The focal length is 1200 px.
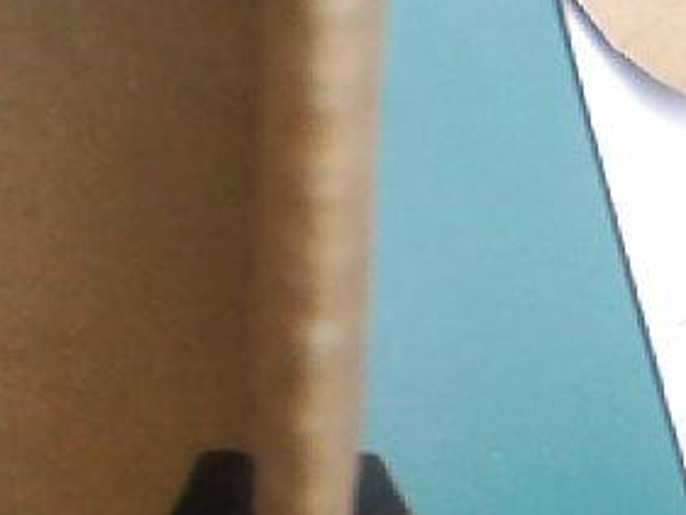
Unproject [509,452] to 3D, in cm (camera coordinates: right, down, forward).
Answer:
(4.1, 4.9, 30.5)

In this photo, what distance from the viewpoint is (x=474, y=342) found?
0.996 feet

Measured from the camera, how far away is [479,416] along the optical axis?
0.303 meters

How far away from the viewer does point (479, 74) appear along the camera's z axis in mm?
306

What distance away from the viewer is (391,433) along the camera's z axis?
29.8 cm

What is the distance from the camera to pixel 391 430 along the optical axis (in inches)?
11.71

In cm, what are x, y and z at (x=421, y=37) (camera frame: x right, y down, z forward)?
(1.9, -5.5, 30.2)

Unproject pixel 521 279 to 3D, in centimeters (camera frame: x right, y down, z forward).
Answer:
(4.5, 0.5, 30.7)

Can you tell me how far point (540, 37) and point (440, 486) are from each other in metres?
0.116

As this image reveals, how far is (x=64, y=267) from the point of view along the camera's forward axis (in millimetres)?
166

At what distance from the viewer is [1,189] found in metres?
0.163

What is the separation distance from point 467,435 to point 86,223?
0.161 meters

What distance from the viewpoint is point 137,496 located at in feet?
0.574

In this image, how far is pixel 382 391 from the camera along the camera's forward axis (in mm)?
297
